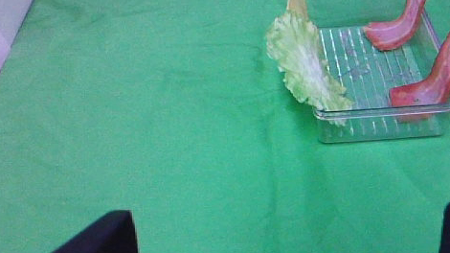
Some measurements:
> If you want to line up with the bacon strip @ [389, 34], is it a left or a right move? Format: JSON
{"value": "right"}
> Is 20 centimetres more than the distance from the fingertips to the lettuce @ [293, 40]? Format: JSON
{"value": false}
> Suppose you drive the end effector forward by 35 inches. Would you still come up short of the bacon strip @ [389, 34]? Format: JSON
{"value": false}
